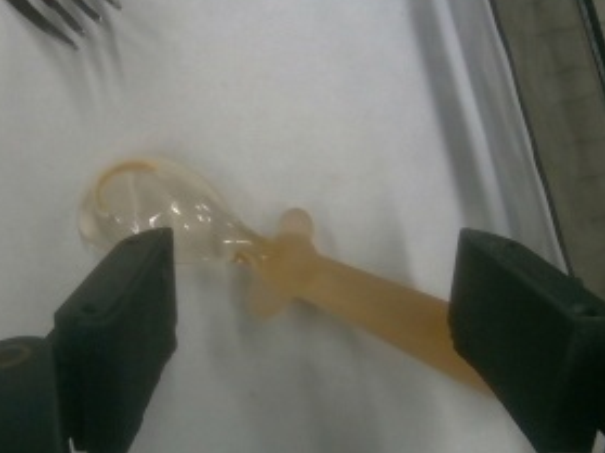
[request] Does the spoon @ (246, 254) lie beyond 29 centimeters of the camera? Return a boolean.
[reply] False
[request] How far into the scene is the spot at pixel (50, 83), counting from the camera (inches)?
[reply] 4.7
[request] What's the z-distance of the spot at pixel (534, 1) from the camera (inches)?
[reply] 4.6
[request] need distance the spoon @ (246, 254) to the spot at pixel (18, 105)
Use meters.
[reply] 0.071
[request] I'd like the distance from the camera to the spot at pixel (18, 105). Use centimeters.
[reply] 11.8
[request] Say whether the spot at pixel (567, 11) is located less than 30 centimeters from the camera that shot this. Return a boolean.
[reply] True
